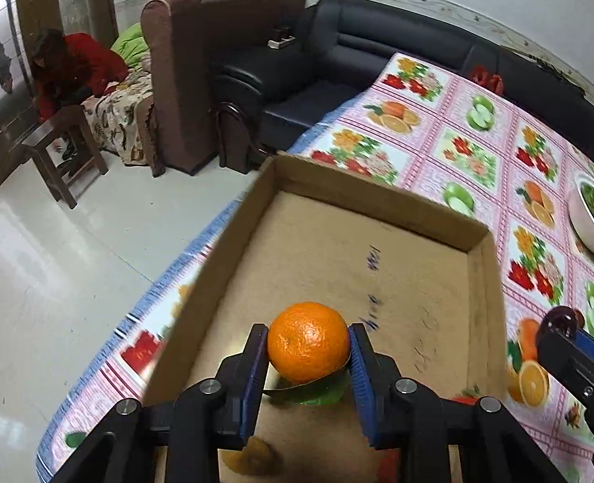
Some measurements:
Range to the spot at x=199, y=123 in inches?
approx. 49 inches
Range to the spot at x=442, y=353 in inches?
approx. 7 inches
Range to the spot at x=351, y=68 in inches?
approx. 47 inches
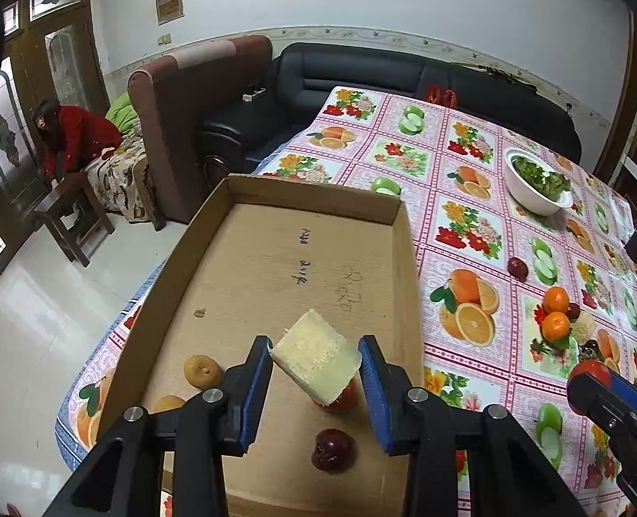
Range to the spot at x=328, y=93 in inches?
approx. 53 inches
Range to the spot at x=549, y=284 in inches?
approx. 10 inches
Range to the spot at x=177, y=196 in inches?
approx. 51 inches
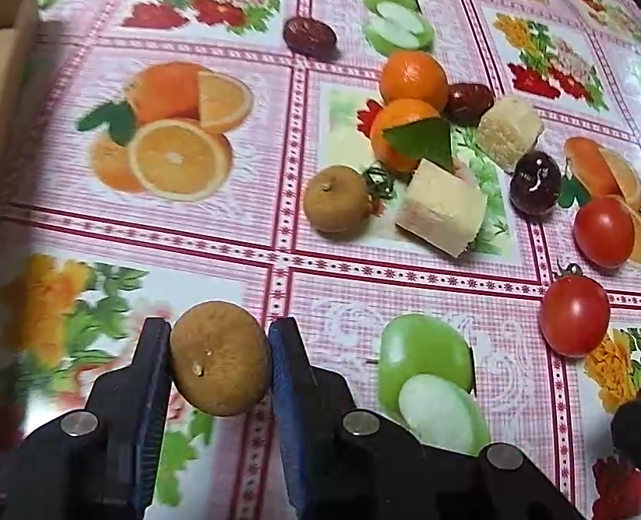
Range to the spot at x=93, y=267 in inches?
approx. 7 inches
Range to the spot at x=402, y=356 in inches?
approx. 7 inches
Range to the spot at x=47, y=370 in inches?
approx. 6 inches
